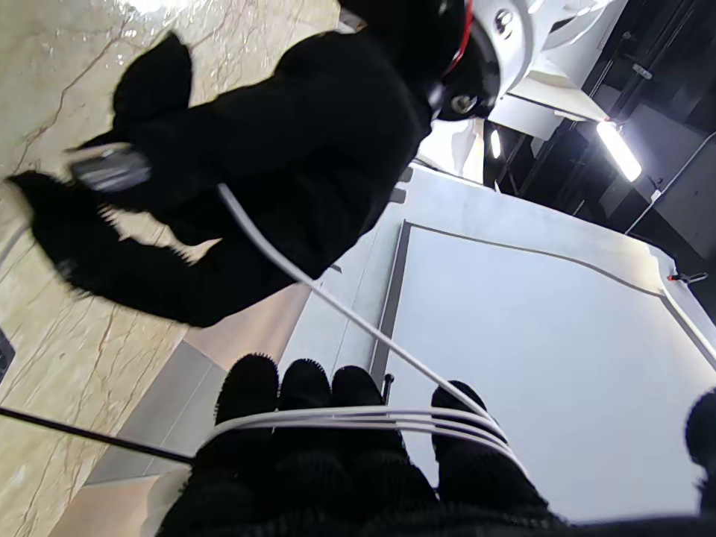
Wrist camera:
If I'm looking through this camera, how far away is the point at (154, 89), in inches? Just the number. 5.1
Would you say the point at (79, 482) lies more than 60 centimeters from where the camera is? no
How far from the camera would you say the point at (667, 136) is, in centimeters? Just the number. 324.7
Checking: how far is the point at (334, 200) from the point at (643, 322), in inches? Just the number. 47.1
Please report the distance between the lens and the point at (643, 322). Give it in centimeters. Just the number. 103.9
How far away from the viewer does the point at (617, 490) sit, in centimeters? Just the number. 65.4
